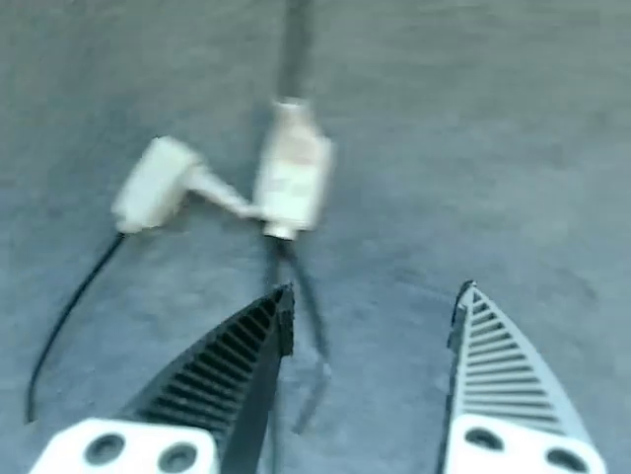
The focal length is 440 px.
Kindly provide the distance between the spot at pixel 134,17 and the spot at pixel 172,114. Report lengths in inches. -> About 3.0in.
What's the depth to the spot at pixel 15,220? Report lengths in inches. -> It's about 11.5in away.
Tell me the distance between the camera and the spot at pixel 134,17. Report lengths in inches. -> The spot at pixel 134,17 sits about 11.8in away.
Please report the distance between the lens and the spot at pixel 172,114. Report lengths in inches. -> Roughly 11.2in.
